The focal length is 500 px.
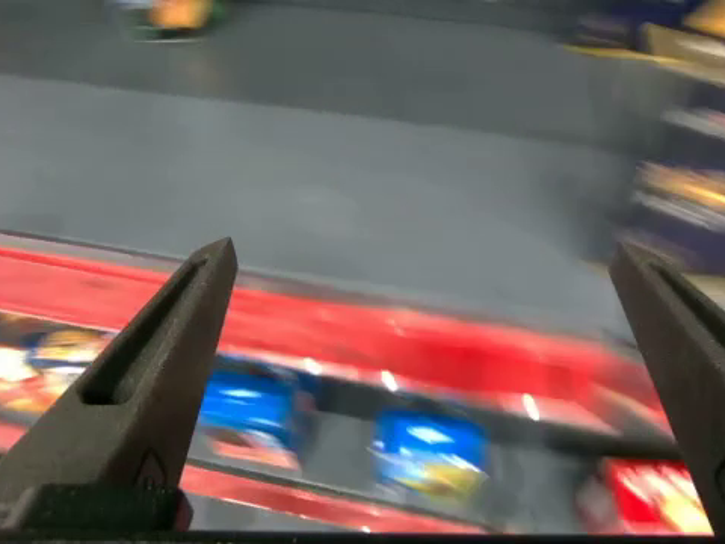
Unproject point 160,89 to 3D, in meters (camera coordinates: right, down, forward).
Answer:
(-0.138, -0.125, 0.345)

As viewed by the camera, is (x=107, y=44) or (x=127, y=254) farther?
(x=107, y=44)

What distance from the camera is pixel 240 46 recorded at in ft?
1.231

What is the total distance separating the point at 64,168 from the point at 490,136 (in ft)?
0.839

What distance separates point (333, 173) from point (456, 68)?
135 millimetres

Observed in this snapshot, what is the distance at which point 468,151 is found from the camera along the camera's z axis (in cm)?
29.1

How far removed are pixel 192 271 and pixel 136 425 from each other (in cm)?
4.1

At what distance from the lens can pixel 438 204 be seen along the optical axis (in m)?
0.266

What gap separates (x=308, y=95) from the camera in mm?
332

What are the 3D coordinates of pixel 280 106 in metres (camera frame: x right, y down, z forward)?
(-0.054, -0.109, 0.326)

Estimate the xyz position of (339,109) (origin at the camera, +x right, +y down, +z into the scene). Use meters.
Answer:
(-0.015, -0.106, 0.321)

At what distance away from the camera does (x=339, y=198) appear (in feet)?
0.894

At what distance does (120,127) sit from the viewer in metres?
0.321

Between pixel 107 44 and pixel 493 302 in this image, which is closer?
pixel 493 302

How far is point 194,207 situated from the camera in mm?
273

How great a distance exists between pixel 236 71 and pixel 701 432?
354 millimetres

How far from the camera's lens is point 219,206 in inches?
10.71

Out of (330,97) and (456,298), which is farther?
(330,97)

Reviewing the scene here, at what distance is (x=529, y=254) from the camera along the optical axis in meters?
0.243

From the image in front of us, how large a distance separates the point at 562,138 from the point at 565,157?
1.8 centimetres
